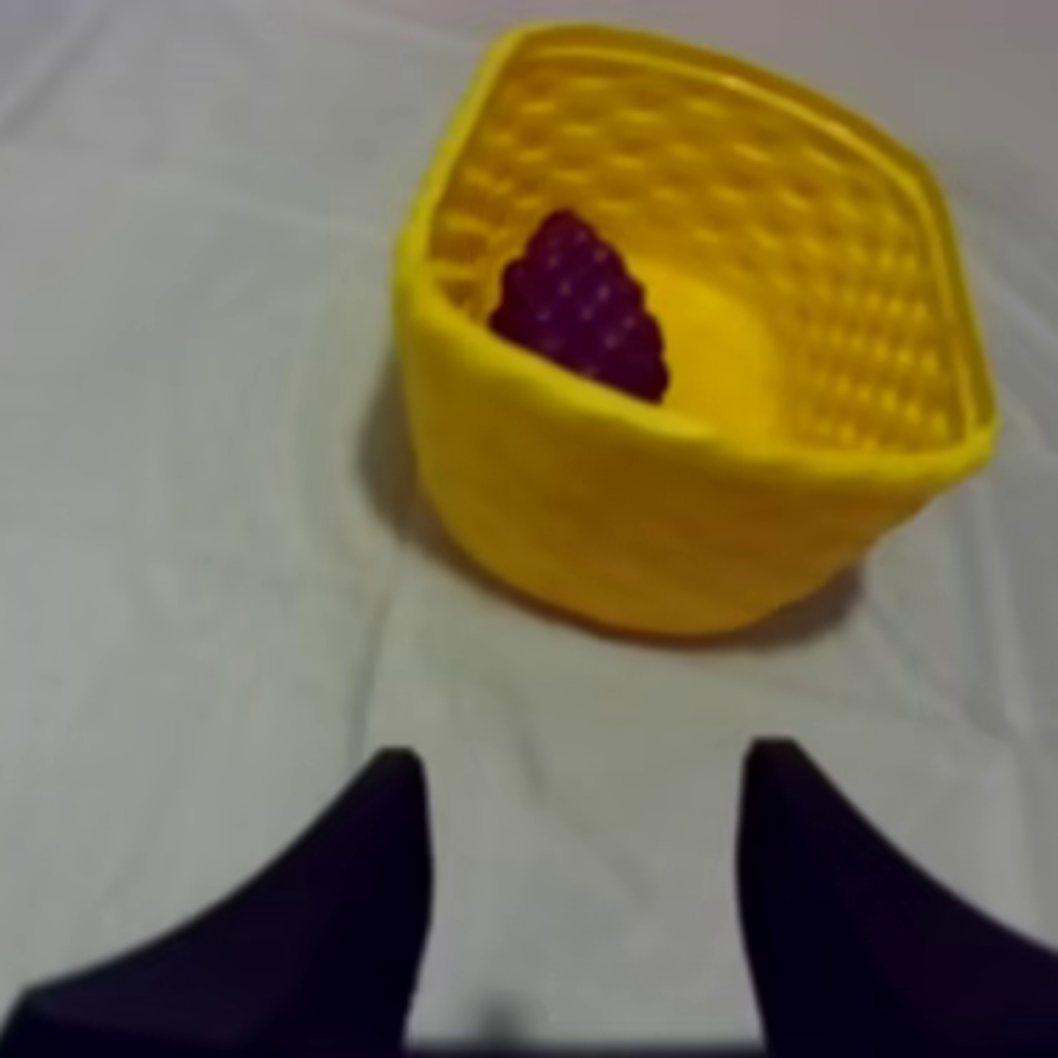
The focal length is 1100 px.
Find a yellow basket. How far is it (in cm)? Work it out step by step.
Pixel: (668, 516)
Edge pixels: (406, 234), (976, 469)
Apparent size = √((976 − 406)² + (469 − 234)²) = 617 px
Physical size ≈ 16.4 cm
Depth = focal length × physical size / apparent size = 1100 × 16.4 / 617 = 29.2 cm
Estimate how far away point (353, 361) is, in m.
0.38
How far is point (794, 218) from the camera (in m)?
0.44
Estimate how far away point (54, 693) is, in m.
0.27
